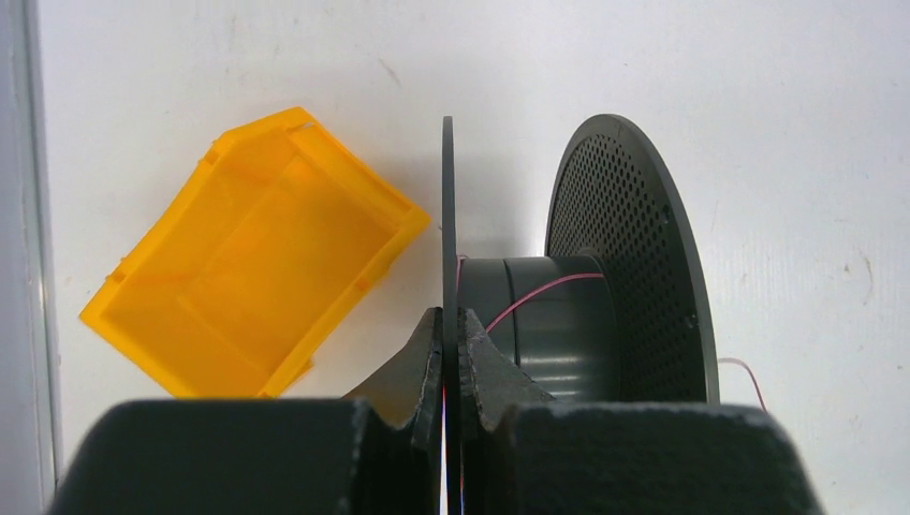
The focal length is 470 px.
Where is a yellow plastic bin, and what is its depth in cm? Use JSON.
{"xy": [285, 227], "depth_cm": 34.2}
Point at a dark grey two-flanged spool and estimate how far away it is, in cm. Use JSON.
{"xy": [611, 340], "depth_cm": 16.8}
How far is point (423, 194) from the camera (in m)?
0.340
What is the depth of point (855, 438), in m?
0.342
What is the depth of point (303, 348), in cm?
26.6
